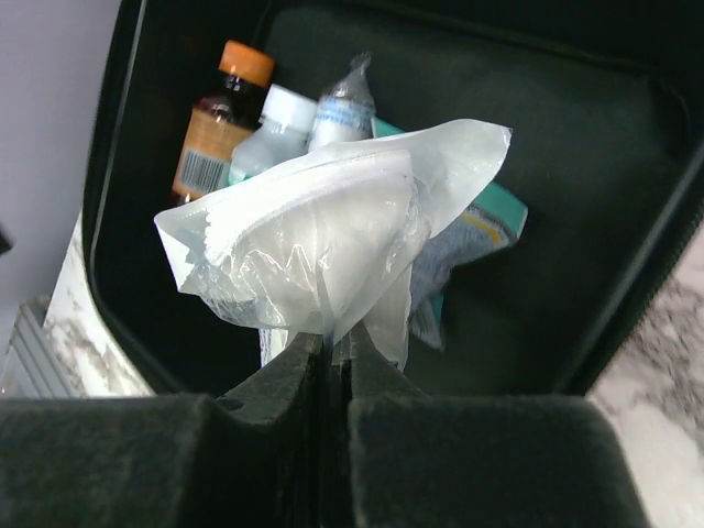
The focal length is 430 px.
Between the spot at pixel [657, 199] and the spot at pixel [534, 384], the one more in the foreground is the spot at pixel [657, 199].
Seen from the camera, the spot at pixel [190, 264] lies at a depth of 0.123 m.
Checking the spot at pixel [187, 328] against the spot at pixel [672, 317], the farther from the camera turns out to be the spot at pixel [187, 328].
